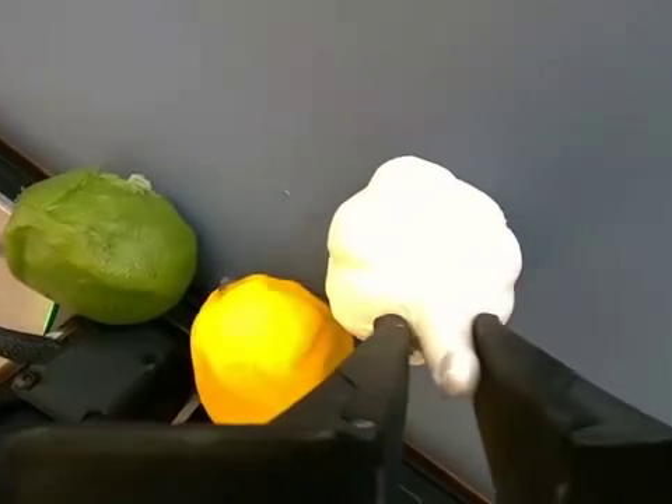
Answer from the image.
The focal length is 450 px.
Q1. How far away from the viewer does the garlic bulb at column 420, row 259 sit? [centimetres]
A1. 11.9 centimetres

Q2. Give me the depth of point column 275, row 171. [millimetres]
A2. 157 millimetres

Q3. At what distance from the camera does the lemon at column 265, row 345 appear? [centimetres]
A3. 14.0 centimetres

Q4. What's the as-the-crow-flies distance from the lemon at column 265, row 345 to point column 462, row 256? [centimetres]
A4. 6.5 centimetres

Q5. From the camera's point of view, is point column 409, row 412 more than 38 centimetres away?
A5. nope

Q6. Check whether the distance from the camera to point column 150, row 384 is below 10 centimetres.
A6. nope

